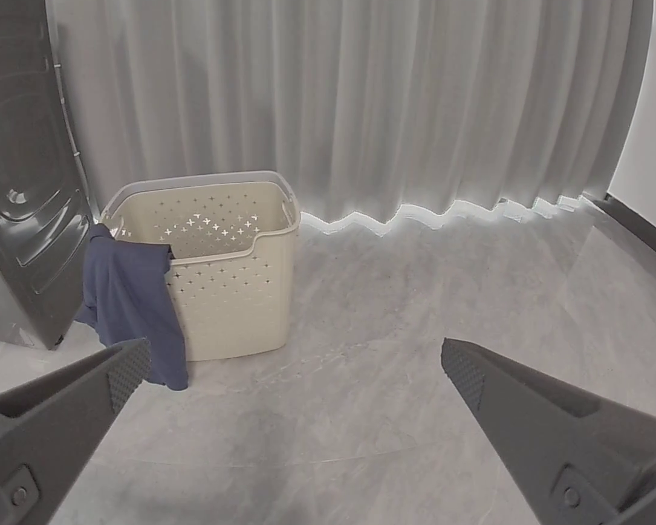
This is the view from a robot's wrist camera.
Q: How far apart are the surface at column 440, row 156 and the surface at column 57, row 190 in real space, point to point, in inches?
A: 47.6
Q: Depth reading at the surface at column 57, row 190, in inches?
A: 23.7
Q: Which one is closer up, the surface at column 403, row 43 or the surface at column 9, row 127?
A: surface at column 9, row 127
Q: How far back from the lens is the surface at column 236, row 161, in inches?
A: 36.6
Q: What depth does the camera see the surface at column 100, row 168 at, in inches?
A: 33.0
